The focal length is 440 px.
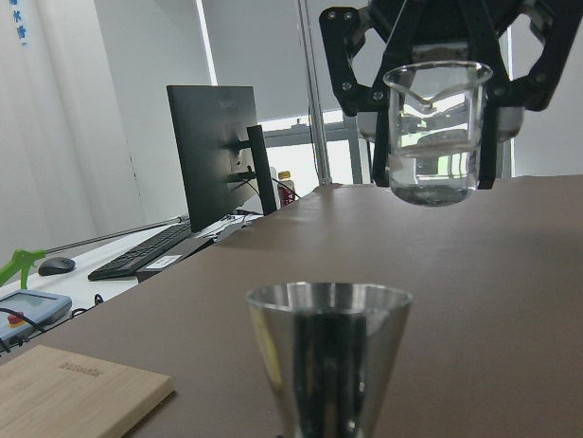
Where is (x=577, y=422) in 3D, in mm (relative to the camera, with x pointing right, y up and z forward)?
(224, -159, 341)

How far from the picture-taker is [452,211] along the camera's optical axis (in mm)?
952

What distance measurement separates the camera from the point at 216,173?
1074 millimetres

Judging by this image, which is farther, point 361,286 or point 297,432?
point 361,286

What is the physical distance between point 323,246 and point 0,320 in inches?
27.45

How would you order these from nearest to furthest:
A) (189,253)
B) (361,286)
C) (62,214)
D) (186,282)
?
1. (361,286)
2. (186,282)
3. (189,253)
4. (62,214)

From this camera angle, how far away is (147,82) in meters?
2.47

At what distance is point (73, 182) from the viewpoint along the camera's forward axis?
8.247 feet

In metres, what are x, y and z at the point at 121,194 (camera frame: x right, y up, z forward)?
(-0.948, 0.135, 2.455)

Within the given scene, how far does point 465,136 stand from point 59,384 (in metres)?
0.48

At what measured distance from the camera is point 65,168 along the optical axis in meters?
2.48

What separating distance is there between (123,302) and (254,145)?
0.58m

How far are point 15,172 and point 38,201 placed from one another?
20.8 centimetres

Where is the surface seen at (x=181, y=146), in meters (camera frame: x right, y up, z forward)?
(-0.234, 0.154, 0.935)

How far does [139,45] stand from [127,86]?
0.878 ft

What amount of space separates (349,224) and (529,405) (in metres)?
0.63

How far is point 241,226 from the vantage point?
51.08 inches

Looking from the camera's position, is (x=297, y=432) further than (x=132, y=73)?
No

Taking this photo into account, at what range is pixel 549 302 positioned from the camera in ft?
1.71

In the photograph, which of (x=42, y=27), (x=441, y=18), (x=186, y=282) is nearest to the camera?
(x=441, y=18)

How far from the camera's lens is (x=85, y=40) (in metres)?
2.25

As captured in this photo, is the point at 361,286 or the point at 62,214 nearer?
the point at 361,286

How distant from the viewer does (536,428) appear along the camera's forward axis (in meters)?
0.34
